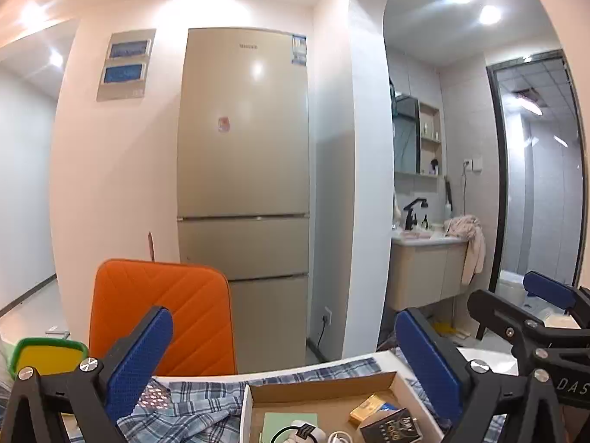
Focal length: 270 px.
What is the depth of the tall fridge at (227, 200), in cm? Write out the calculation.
Physical size ≈ 50.6 cm
Edge pixels: (177, 200), (309, 200)
Apparent size = 309 - 177 = 132 px
Depth = focal length · physical size / apparent size = 270 · 50.6 / 132 = 103.5 cm
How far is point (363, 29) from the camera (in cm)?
108.6
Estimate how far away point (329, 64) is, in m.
1.313
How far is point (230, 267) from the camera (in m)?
0.995
